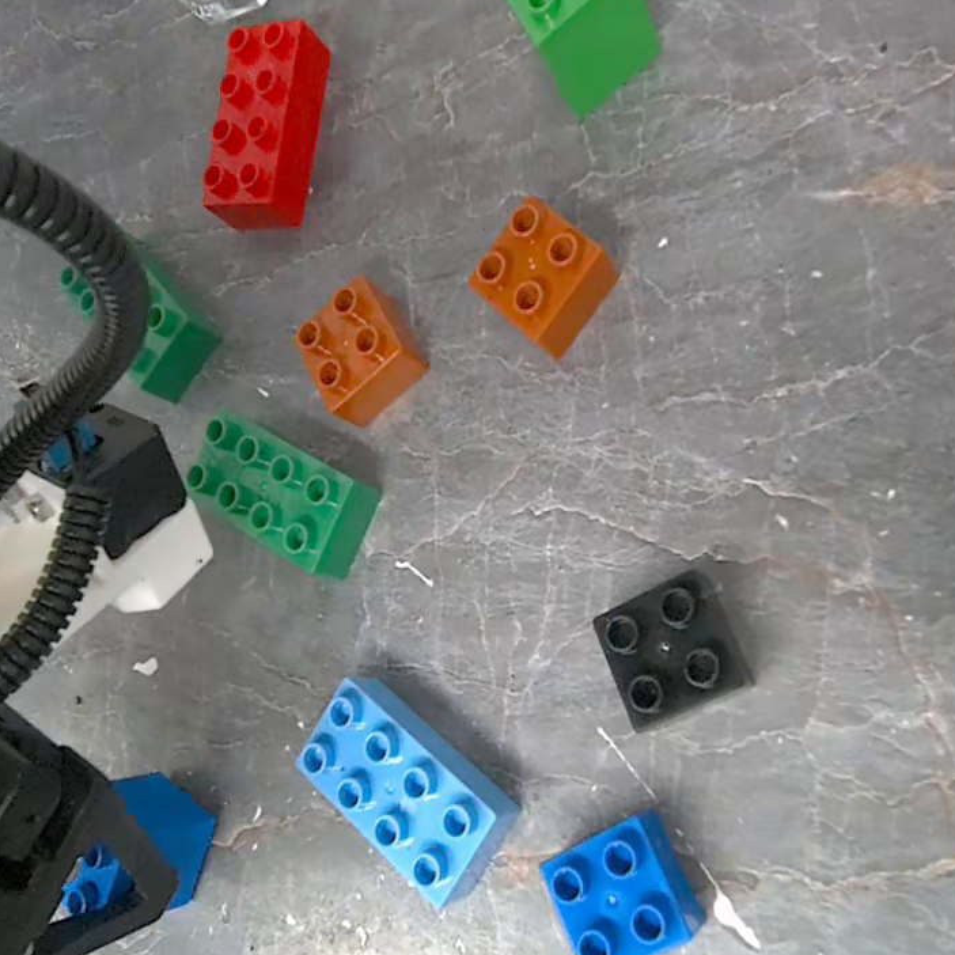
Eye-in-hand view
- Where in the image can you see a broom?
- I don't see the broom anywhere in the frame.
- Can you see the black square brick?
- Yes
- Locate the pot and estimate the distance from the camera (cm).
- I can't see the pot here.
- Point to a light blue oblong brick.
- [406, 787]
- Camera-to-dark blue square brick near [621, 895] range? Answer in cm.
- Its depth is about 24.0cm.
